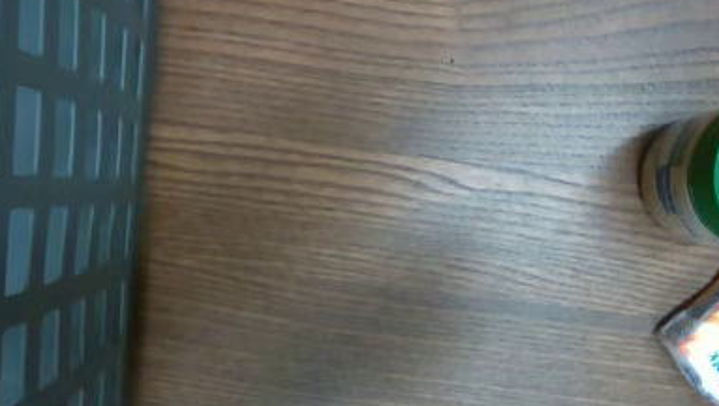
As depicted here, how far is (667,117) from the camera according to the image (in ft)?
1.049

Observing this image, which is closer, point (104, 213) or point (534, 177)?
point (104, 213)

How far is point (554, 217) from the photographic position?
32.5cm

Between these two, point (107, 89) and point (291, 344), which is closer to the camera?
point (107, 89)

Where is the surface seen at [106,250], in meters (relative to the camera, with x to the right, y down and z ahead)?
(-0.109, 0.022, 0.280)

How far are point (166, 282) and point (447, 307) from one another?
15.3cm

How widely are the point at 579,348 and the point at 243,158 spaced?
0.692 ft

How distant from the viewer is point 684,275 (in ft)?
1.044

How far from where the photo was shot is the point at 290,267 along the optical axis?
337 millimetres

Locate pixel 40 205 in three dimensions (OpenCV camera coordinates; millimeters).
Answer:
(-105, 2, 219)

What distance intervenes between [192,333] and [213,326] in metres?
0.012

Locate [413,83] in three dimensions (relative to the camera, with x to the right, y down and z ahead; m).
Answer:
(0.030, -0.063, 0.331)

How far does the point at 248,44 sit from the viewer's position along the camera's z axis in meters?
0.338

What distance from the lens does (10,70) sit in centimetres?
19.5

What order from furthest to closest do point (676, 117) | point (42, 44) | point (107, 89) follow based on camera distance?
1. point (676, 117)
2. point (107, 89)
3. point (42, 44)

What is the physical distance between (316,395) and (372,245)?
0.089 metres

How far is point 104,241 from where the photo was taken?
277 mm

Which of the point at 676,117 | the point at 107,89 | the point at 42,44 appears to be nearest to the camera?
the point at 42,44

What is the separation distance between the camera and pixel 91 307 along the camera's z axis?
0.883 ft

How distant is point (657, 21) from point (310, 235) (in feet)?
0.726

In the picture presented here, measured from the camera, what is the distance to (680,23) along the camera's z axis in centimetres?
31.9

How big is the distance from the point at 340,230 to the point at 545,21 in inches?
6.18

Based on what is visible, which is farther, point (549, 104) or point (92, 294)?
point (549, 104)
